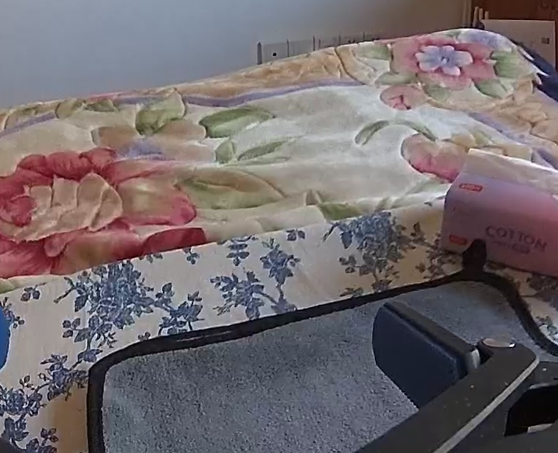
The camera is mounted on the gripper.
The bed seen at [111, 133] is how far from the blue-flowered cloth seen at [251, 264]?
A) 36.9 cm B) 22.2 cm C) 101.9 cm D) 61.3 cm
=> A
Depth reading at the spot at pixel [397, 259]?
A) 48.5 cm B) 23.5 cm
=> A
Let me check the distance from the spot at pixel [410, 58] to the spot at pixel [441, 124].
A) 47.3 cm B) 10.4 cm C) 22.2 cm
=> C
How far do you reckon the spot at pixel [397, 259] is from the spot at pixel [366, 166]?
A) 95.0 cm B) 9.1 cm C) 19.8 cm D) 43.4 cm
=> C
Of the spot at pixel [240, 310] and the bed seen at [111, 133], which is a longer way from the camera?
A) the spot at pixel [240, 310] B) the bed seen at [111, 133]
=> B
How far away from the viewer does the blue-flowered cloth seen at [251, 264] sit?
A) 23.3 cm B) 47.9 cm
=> B
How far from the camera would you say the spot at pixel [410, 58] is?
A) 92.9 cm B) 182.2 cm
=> A
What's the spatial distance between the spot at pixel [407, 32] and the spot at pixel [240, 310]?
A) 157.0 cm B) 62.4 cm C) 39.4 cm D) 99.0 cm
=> A
